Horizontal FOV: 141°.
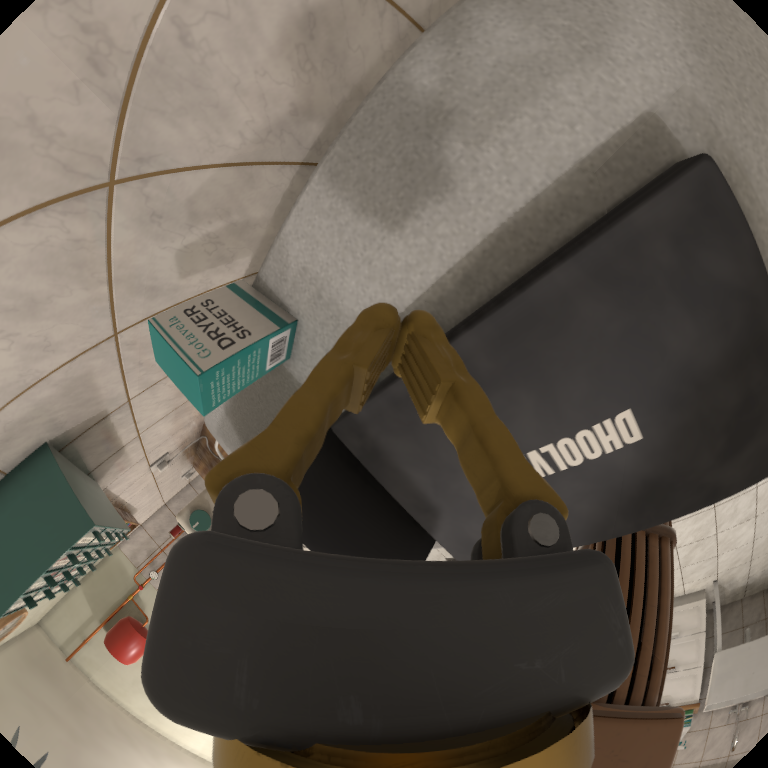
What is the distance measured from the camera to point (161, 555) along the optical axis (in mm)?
1526

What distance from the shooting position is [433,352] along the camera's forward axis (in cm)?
10.9

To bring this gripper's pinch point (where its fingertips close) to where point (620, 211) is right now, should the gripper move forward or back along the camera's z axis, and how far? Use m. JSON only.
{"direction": "back", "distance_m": 0.040}

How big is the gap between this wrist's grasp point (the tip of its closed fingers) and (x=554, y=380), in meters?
0.089

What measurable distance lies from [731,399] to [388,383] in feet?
0.712

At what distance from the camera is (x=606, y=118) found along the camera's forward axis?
0.089 m

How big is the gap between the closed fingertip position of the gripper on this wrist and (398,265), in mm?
88

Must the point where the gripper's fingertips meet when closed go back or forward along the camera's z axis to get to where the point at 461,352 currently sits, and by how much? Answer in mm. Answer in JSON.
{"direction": "forward", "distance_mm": 36}

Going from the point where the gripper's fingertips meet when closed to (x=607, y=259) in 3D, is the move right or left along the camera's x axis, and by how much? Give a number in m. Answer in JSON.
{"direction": "right", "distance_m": 0.094}

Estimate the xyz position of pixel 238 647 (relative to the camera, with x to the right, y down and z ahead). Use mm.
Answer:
(-19, 34, 27)

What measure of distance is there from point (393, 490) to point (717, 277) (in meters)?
0.280

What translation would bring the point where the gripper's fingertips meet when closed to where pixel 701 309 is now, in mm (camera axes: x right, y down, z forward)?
(142, -13, -46)

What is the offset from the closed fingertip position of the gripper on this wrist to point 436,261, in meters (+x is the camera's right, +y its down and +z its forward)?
(0.028, -0.056, 0.051)

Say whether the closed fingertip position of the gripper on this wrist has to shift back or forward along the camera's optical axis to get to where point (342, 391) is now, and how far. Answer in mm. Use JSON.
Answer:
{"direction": "back", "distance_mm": 41}

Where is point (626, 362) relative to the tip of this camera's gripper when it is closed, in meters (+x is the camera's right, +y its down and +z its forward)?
(0.115, 0.011, -0.011)

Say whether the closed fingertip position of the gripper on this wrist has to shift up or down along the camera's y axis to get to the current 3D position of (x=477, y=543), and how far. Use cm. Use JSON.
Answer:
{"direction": "down", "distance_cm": 6.7}

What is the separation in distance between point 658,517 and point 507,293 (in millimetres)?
190

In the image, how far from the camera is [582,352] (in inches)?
5.27

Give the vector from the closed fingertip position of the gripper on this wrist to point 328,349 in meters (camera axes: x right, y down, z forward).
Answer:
(-0.054, -0.009, 0.139)

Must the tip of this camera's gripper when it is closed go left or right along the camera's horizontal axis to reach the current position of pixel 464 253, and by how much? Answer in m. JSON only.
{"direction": "right", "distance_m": 0.044}
